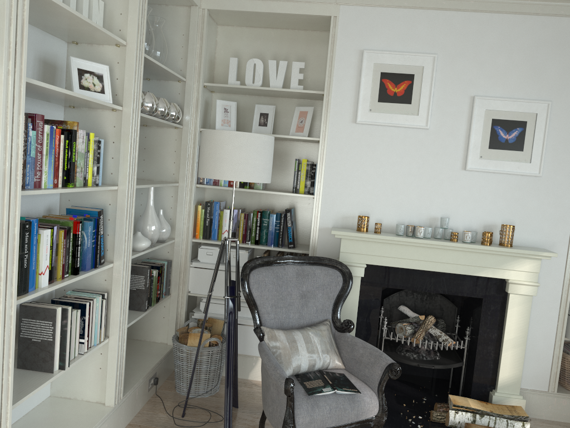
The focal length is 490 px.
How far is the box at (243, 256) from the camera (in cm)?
380.6
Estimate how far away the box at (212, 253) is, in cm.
382.7
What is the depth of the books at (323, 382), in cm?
268.5
